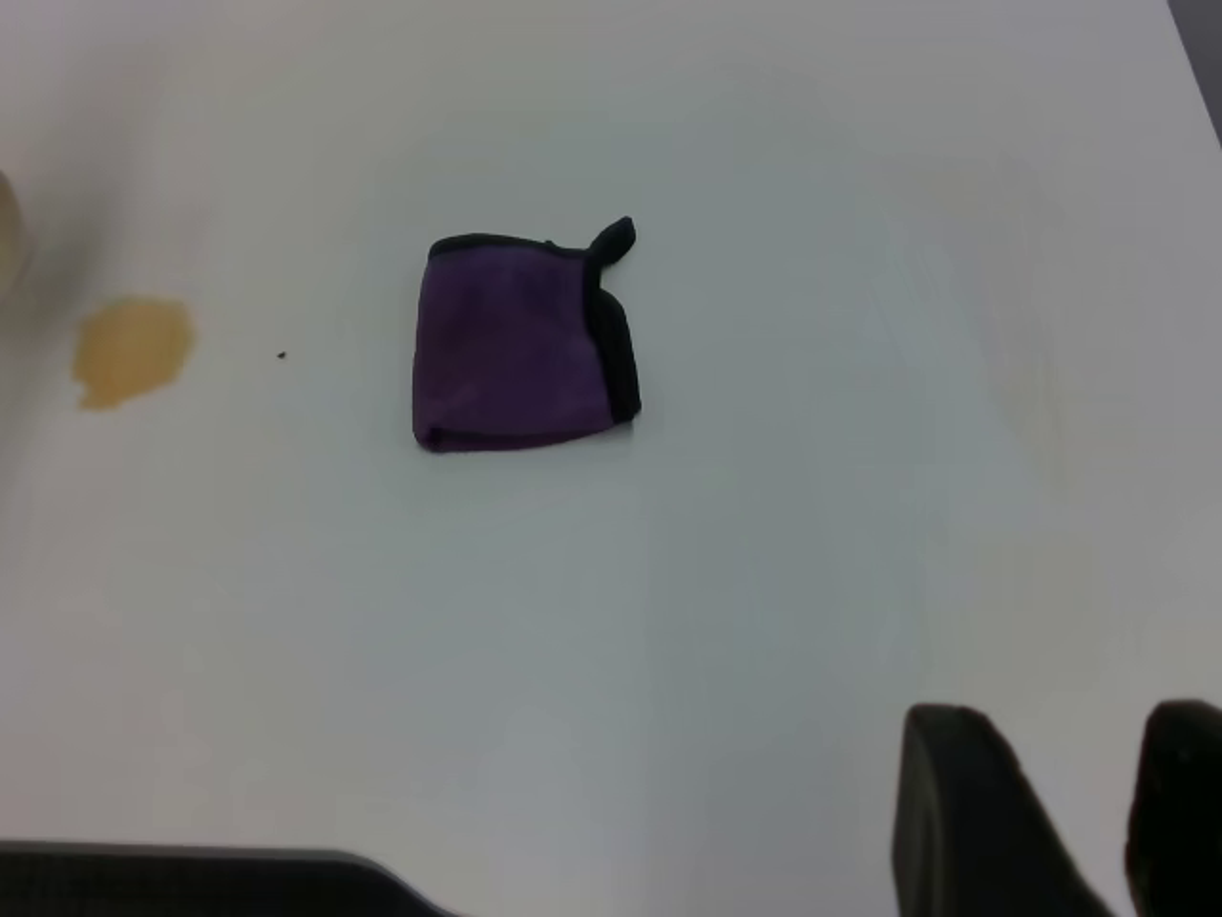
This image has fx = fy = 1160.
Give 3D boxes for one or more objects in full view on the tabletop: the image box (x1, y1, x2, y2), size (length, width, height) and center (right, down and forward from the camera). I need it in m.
purple folded cloth: [412, 218, 642, 451]; [0.144, 0.110, 0.018]; [-0.042, -0.067, 0.593] m

